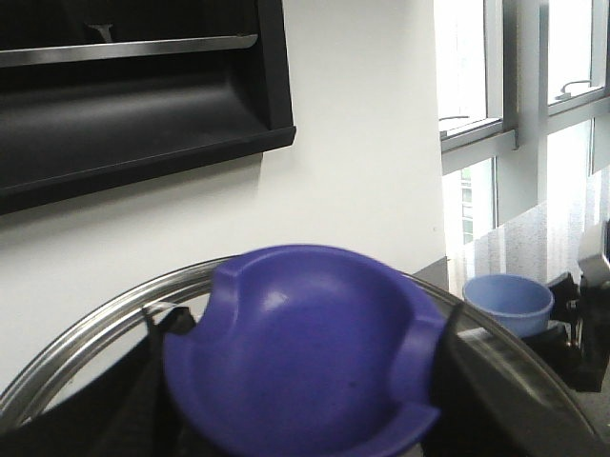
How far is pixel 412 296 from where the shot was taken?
0.111 meters

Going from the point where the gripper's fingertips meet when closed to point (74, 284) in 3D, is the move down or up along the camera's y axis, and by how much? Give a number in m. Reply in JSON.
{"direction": "down", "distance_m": 0.044}

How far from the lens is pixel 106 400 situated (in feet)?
0.262

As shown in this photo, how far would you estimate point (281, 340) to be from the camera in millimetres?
111

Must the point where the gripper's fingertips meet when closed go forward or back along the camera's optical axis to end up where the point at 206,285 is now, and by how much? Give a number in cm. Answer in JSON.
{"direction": "forward", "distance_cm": 6.6}

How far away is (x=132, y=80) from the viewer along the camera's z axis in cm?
49.0

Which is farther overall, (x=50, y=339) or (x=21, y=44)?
(x=50, y=339)

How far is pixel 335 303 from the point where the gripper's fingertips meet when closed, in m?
0.013

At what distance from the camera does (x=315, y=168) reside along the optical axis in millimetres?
677

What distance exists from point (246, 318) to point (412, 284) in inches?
1.62

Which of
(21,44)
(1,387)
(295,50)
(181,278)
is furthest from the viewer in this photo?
(295,50)

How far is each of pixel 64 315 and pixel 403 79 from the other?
1.944 ft

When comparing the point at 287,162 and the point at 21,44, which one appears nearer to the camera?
the point at 21,44

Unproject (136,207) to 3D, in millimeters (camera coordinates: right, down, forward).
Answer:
(-187, -3, 523)

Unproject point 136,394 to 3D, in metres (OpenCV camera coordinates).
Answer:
(-0.032, 0.035, 0.090)

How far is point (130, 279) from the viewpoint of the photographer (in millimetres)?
526

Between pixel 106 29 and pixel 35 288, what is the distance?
26.5 centimetres

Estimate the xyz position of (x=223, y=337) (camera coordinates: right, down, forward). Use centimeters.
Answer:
(-1.8, 2.9, 10.5)

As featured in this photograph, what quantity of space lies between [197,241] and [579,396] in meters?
0.449

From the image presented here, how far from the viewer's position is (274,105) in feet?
1.777

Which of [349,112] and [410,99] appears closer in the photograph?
[349,112]

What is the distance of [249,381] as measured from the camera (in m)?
0.101

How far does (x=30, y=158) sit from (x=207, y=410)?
0.402m

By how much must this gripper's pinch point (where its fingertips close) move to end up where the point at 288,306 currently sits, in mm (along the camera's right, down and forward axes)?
(-4, -9, 2)

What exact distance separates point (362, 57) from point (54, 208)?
1.527ft

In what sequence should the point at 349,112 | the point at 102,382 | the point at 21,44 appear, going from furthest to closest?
1. the point at 349,112
2. the point at 21,44
3. the point at 102,382

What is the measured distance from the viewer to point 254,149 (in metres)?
0.539
